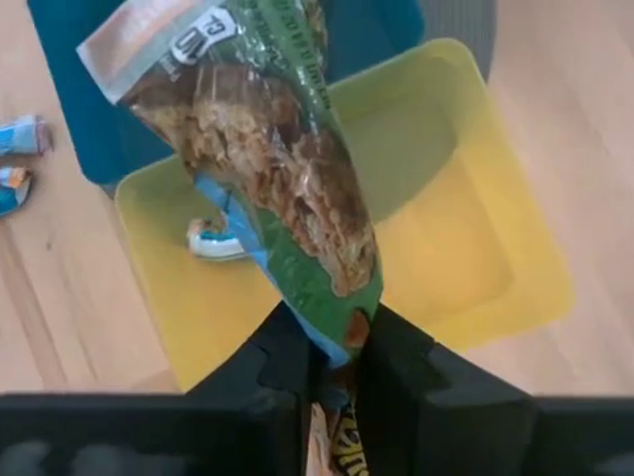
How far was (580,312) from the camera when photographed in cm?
32.9

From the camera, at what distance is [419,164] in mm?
337

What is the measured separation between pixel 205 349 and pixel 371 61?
0.268m

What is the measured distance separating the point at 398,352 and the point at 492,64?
338mm

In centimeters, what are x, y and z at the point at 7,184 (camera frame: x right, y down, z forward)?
(-27.0, -4.7, 34.4)

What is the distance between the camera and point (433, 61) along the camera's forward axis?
289 mm

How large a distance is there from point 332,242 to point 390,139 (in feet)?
0.912

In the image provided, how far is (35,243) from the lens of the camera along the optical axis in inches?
14.34

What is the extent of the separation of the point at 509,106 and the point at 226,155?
328 mm

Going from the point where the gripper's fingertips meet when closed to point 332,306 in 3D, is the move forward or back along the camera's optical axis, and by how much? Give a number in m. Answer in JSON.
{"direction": "back", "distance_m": 0.032}

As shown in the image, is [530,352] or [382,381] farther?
[530,352]

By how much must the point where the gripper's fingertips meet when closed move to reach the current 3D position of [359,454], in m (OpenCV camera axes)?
(0.009, 0.026, -0.022)

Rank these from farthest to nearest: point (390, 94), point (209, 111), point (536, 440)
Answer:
point (390, 94)
point (209, 111)
point (536, 440)

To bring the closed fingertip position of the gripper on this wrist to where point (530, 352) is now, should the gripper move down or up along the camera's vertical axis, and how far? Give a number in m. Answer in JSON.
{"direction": "down", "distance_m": 0.067}

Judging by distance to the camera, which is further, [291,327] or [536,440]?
[291,327]

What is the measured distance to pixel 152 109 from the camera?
0.233 ft

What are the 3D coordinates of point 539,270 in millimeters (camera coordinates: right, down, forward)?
(143, 21, 289)

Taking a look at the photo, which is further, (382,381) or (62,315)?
(62,315)

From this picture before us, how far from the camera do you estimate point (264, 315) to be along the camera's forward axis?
1.118 feet

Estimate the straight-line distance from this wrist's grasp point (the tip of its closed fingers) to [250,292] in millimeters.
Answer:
240

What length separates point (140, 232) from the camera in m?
0.309

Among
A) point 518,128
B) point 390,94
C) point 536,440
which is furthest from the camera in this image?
point 518,128

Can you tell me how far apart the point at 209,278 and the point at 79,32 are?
247mm

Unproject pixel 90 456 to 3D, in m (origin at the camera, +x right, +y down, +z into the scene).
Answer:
(-0.019, 0.018, 0.033)

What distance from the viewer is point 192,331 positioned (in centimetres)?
33.3

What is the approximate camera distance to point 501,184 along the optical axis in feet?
0.978
